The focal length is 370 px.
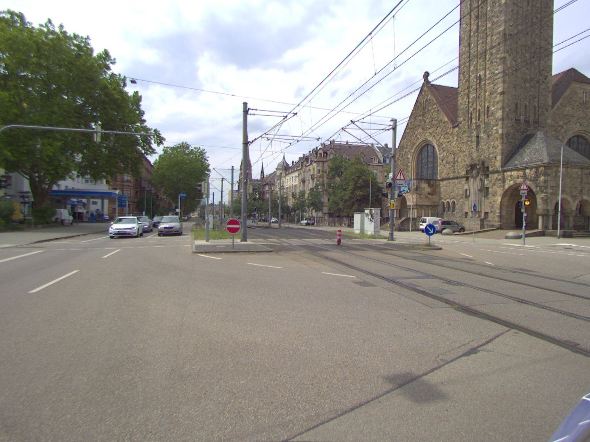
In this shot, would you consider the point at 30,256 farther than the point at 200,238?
No

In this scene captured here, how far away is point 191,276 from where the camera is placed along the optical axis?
9.16 m

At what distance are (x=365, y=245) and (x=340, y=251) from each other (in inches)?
146

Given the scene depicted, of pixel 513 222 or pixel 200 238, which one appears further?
pixel 513 222

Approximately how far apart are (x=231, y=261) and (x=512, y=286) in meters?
7.75

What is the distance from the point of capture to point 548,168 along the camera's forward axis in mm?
34110

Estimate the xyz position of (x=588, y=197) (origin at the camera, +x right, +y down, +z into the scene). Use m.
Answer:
(28.72, -2.24, 35.34)

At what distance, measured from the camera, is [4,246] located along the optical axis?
1729 cm

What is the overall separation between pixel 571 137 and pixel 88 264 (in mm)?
53117

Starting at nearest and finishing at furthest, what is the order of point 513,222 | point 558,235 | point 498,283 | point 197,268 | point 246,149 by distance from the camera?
point 498,283, point 197,268, point 246,149, point 558,235, point 513,222

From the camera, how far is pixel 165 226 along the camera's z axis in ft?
86.9

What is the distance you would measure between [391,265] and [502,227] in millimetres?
34029

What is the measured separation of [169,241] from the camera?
20.5 metres

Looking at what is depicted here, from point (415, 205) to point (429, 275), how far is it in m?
41.4

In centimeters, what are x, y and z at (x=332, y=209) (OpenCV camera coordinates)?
(682, -193, 6569)

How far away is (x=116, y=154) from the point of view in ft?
140

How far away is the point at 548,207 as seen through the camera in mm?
34020

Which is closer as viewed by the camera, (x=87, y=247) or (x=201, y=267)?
(x=201, y=267)

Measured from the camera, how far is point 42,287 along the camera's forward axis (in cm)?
804

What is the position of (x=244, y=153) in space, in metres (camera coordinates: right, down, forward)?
(-2.79, -3.61, 20.22)

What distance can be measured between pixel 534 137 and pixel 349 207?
29070 millimetres

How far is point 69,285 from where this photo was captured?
813 centimetres

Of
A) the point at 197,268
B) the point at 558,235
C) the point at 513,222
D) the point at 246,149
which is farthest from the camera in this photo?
the point at 513,222
